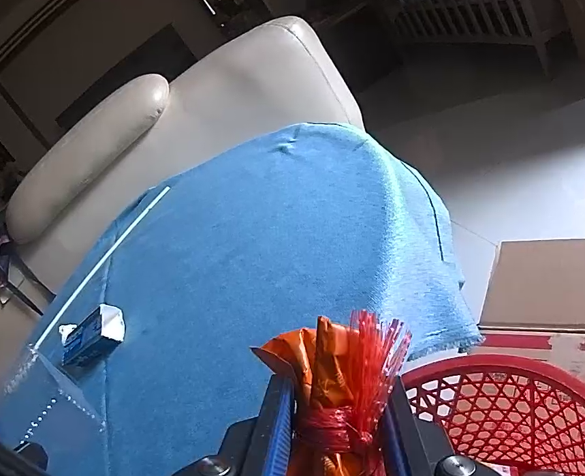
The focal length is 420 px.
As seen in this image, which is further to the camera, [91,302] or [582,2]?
[582,2]

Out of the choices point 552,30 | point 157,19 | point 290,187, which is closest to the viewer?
point 290,187

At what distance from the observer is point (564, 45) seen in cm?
146.8

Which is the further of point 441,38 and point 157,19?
point 157,19

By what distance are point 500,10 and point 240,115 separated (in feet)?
4.512

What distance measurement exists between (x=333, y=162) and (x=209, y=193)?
0.276m

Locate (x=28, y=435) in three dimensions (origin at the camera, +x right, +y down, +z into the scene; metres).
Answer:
(-0.134, 0.092, 0.160)

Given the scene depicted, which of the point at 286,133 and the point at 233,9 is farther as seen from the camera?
the point at 233,9

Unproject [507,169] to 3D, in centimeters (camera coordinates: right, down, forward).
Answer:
(71.1, -24.3, 126.2)

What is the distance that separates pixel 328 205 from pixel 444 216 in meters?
0.137

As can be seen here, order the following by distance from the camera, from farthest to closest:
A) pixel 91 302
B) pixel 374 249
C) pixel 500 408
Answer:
pixel 91 302 > pixel 374 249 > pixel 500 408

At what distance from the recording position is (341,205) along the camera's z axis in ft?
1.386

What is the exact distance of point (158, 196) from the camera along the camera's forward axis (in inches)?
35.27

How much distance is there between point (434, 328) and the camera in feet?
1.114

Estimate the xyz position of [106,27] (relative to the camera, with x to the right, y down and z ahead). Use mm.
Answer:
(-2131, -2396, 3978)

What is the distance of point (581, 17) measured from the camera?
1269mm

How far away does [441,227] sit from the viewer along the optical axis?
0.440 metres

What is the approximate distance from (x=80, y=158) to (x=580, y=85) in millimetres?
1774

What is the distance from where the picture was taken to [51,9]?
361.5 cm

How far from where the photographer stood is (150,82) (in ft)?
2.912

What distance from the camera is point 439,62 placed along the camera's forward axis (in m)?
2.260

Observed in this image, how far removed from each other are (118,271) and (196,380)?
42.1cm

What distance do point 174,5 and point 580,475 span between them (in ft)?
16.634
